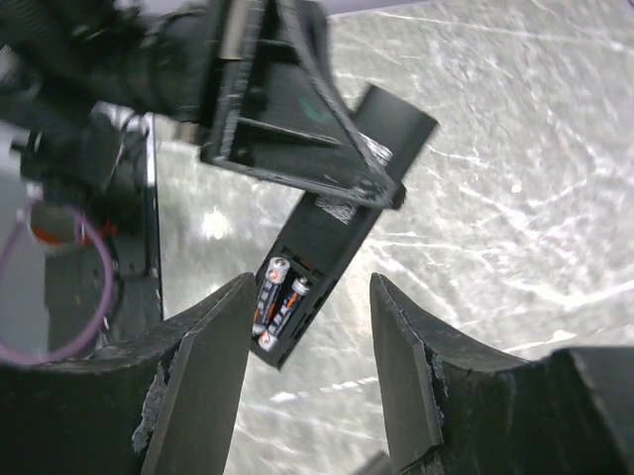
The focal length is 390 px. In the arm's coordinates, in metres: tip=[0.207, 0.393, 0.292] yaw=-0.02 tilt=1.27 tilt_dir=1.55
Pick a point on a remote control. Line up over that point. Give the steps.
Remote control: at (332, 233)
Going straight down, the gripper lands at: (315, 311)
Gap right in the picture ~ 0.008 m
Gap up in the picture ~ 0.034 m
Picture right, in the arm's axes = (cos(yaw), sin(yaw)) = (cos(-0.02), sin(-0.02)) = (1.000, -0.020)
Picture up, in the arm's axes = (-sin(yaw), cos(yaw)) = (0.020, 1.000)
Move = gap right * picture right + gap up * picture up = 0.008 * (1.000, -0.020) + 0.034 * (0.020, 1.000) = (0.009, 0.034) m
Target = tip + move = (0.207, 0.393) + (0.009, 0.034) = (0.216, 0.427) m
Length of the move = sqrt(0.009**2 + 0.034**2) = 0.035 m
Lined up before the move (within 0.02 m)? 0.035 >= 0.02, so no
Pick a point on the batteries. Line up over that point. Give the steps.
Batteries: at (270, 293)
Going straight down, the gripper lands at: (315, 311)
Gap right in the picture ~ -0.022 m
Gap up in the picture ~ 0.009 m
Picture right, in the arm's axes = (cos(yaw), sin(yaw)) = (cos(-0.02), sin(-0.02)) = (1.000, -0.020)
Picture up, in the arm's axes = (-sin(yaw), cos(yaw)) = (0.020, 1.000)
Move = gap right * picture right + gap up * picture up = -0.022 * (1.000, -0.020) + 0.009 * (0.020, 1.000) = (-0.022, 0.009) m
Target = tip + move = (0.207, 0.393) + (-0.022, 0.009) = (0.185, 0.402) m
Length of the move = sqrt((-0.022)**2 + 0.009**2) = 0.024 m
Lined up before the move (within 0.02 m)? 0.024 >= 0.02, so no
